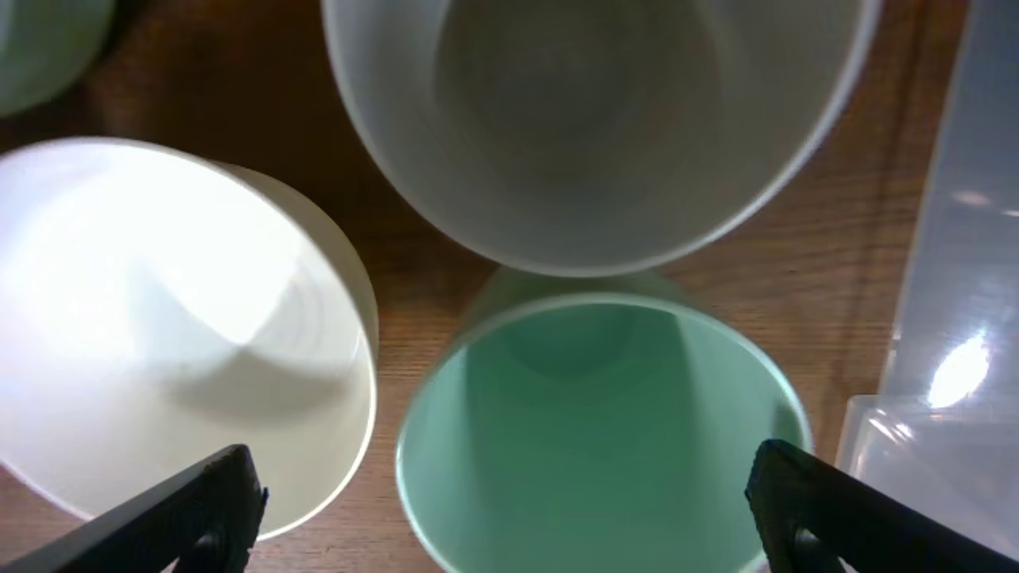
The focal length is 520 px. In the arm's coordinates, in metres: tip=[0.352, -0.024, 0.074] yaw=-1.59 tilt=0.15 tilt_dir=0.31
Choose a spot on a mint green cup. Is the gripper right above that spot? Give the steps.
Mint green cup: pixel (597, 430)
Where the gripper would land: (522, 314)
Gap right in the picture ≈ 0.025 m
Gap up in the picture ≈ -0.032 m
Picture right, in the arm's axes = (cos(yaw), sin(yaw)) = (cos(-1.59), sin(-1.59)) = (-0.019, -1.000)
Picture up, in the arm's axes = (-sin(yaw), cos(yaw)) = (1.000, -0.019)
Move = gap right × picture right + gap up × picture up = 0.025 × (-0.019, -1.000) + (-0.032) × (1.000, -0.019) = (-0.032, -0.024) m
New position = tip + move = (0.352, -0.024) + (-0.032, -0.024) = (0.320, -0.048) m
Length of the move = √((-0.032)² + (-0.024)²) = 0.040 m
Lined up (within 0.02 m)? 0.040 ≥ 0.02, so no
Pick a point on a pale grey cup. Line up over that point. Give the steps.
Pale grey cup: pixel (597, 110)
Where the gripper would land: (522, 314)
Gap right in the picture ≈ 0.022 m
Gap up in the picture ≈ 0.064 m
Picture right, in the arm's axes = (cos(yaw), sin(yaw)) = (cos(-1.59), sin(-1.59)) = (-0.019, -1.000)
Picture up, in the arm's axes = (-sin(yaw), cos(yaw)) = (1.000, -0.019)
Move = gap right × picture right + gap up × picture up = 0.022 × (-0.019, -1.000) + 0.064 × (1.000, -0.019) = (0.064, -0.023) m
New position = tip + move = (0.352, -0.024) + (0.064, -0.023) = (0.416, -0.047) m
Length of the move = √(0.064² + (-0.023)²) = 0.068 m
Lined up to begin with (within 0.02 m)? 0.068 ≥ 0.02, so no
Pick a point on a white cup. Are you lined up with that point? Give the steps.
White cup: pixel (175, 319)
Where the gripper would land: (522, 314)
Gap right in the picture ≈ -0.121 m
Gap up in the picture ≈ -0.005 m
Picture right, in the arm's axes = (cos(yaw), sin(yaw)) = (cos(-1.59), sin(-1.59)) = (-0.019, -1.000)
Picture up, in the arm's axes = (-sin(yaw), cos(yaw)) = (1.000, -0.019)
Move = gap right × picture right + gap up × picture up = -0.121 × (-0.019, -1.000) + (-0.005) × (1.000, -0.019) = (-0.003, 0.121) m
New position = tip + move = (0.352, -0.024) + (-0.003, 0.121) = (0.349, 0.097) m
Length of the move = √((-0.003)² + 0.121²) = 0.121 m
Lined up (within 0.02 m)? 0.121 ≥ 0.02, so no
